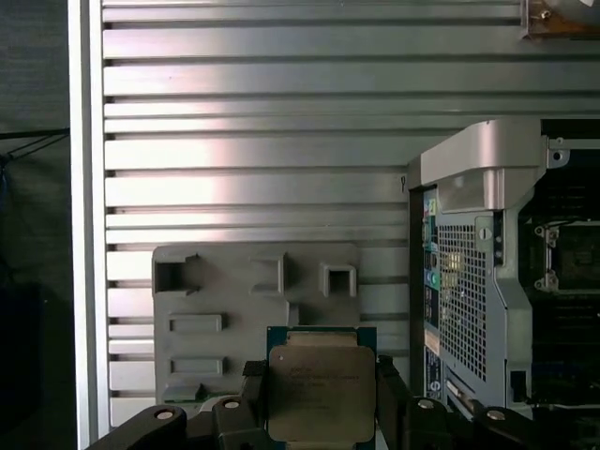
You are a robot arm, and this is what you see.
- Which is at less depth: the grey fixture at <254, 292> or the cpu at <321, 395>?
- the cpu
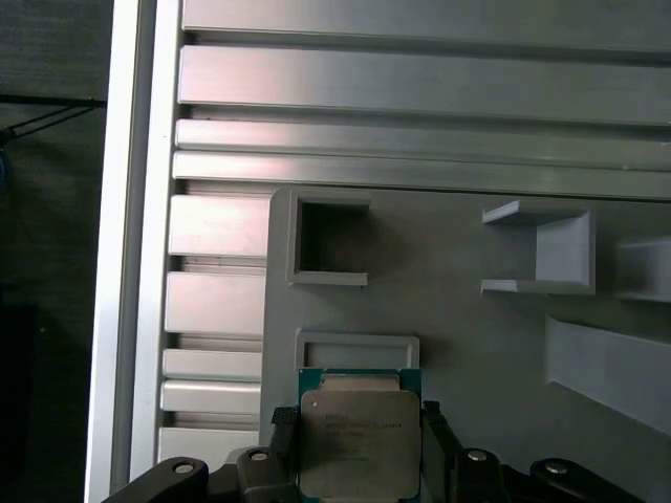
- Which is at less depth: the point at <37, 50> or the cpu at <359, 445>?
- the cpu at <359, 445>
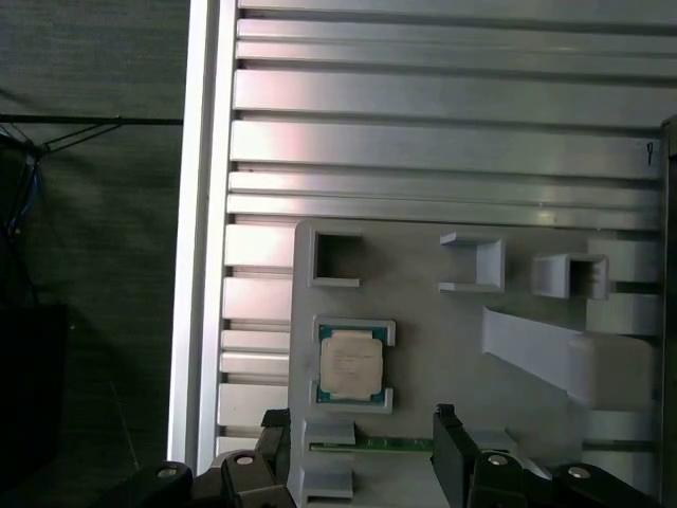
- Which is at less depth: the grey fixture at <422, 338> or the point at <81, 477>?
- the grey fixture at <422, 338>
